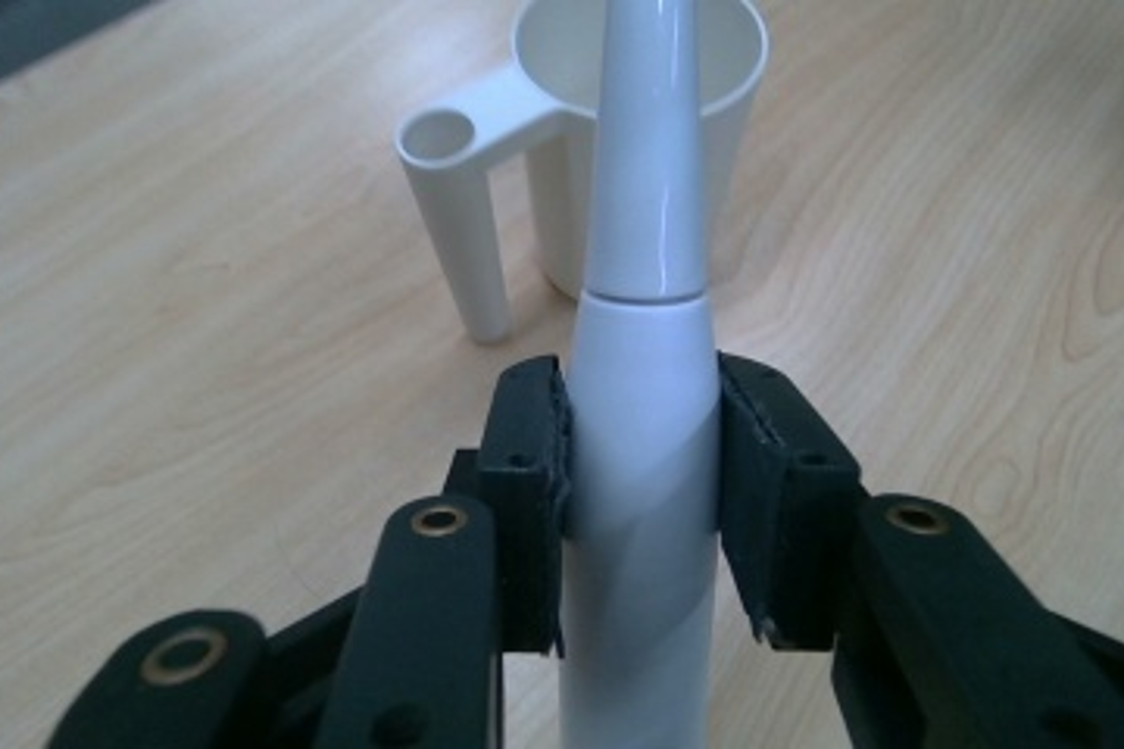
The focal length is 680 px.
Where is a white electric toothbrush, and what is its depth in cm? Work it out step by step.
Position in the image: (641, 522)
Edge pixels: (569, 372), (716, 376)
Apparent size = sqrt((716 - 569)^2 + (376 - 372)^2) = 147 px
Real size: about 2.0 cm
Distance from the camera = focal length * real size / apparent size = 680 * 2.0 / 147 = 9.3 cm
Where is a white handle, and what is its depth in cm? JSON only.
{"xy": [497, 117], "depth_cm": 17.9}
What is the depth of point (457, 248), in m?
0.206
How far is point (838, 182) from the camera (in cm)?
29.6
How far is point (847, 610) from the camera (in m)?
0.074
